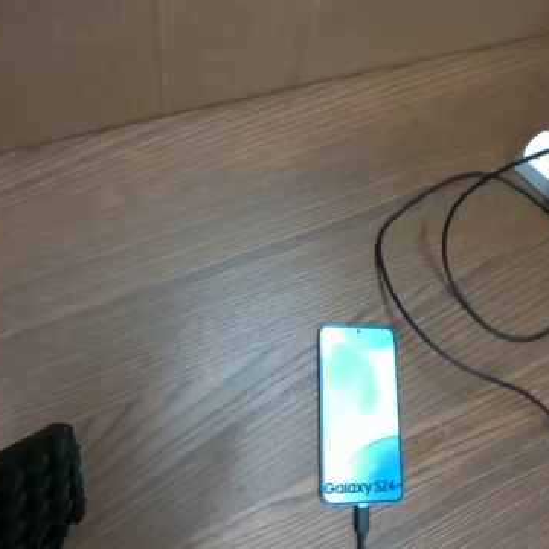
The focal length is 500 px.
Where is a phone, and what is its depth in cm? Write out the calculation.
Position in the image: (359, 365)
Edge pixels: (359, 326), (361, 501)
Apparent size = √((361 − 359)² + (501 − 326)²) = 175 px
Actual size ≈ 15.6 cm
Depth = focal length × actual size ÷ apparent size = 500 × 15.6 ÷ 175 = 44.6 cm
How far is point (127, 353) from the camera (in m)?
0.430
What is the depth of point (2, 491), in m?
0.068
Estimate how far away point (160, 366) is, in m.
0.434
